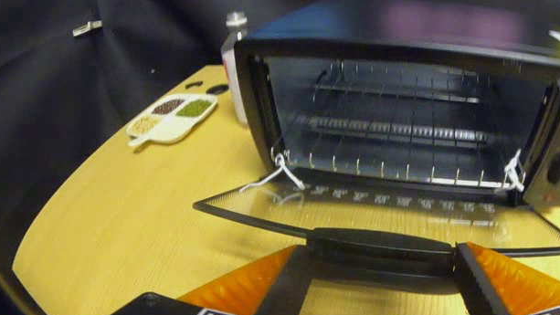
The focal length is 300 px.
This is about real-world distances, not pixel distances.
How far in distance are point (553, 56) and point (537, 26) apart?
12.2cm

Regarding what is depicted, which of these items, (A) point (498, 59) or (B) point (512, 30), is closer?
(A) point (498, 59)

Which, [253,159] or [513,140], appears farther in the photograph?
[253,159]

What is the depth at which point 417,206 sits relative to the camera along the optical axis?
26.4cm

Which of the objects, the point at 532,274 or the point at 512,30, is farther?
the point at 512,30

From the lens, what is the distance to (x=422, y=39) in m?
0.167

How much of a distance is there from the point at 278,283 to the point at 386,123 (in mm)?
264

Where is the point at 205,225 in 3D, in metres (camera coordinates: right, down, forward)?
(-0.085, 0.082, 0.312)

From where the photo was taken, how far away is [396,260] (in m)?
0.133

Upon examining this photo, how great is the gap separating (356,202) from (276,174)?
0.088 metres

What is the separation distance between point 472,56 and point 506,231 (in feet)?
0.622

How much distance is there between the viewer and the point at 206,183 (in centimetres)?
36.7

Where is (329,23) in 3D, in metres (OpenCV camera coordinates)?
(0.034, -0.126, 0.222)

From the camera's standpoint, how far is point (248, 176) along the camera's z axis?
0.360 meters

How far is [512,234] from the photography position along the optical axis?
0.205 metres

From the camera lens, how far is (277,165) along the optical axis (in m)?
0.307

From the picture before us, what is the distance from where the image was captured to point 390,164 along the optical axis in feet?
0.946
